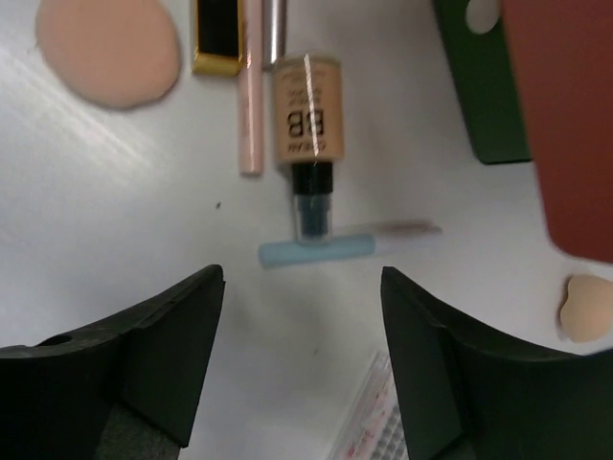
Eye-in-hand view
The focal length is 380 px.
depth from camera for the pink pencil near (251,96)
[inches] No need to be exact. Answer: 8 in
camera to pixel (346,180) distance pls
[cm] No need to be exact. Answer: 23 cm
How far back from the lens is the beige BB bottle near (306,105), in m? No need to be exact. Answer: 0.18 m
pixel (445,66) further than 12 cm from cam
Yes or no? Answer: Yes
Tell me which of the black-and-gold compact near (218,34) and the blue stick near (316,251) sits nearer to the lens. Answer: The black-and-gold compact
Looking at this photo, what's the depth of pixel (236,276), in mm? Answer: 208 mm
